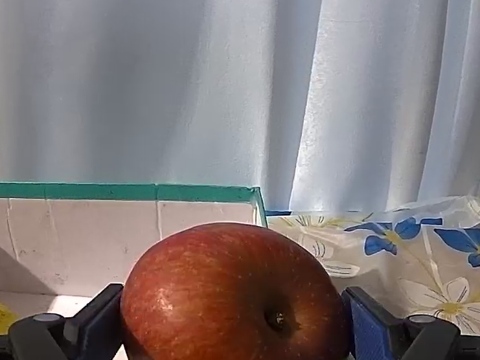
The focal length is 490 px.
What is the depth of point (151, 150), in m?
0.515
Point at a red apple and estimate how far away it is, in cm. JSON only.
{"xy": [235, 320], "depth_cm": 10.5}
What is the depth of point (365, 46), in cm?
46.9
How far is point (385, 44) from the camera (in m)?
0.466
